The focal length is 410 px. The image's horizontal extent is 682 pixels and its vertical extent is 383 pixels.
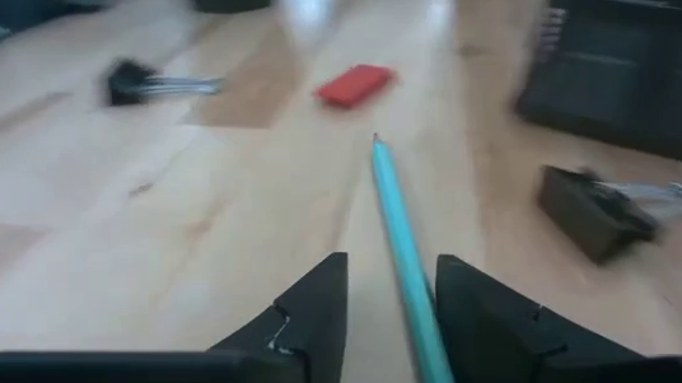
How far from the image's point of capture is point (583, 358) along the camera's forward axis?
55 mm

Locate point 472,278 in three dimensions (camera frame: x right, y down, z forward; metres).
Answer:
(0.028, 0.019, 0.087)

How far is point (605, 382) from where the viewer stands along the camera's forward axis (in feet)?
0.144

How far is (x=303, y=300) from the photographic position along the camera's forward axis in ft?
0.248

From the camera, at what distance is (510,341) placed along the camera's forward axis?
0.212ft

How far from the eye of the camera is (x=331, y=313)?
7.6cm

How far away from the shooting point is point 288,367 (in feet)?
0.153

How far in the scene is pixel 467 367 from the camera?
8.2cm

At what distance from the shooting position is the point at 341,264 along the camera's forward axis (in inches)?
3.87

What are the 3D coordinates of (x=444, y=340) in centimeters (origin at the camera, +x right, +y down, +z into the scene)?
(2.4, 3.5, 9.5)

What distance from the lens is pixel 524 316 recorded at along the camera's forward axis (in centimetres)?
6.9

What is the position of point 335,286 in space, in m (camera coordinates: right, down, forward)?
(-0.001, 0.020, 0.084)
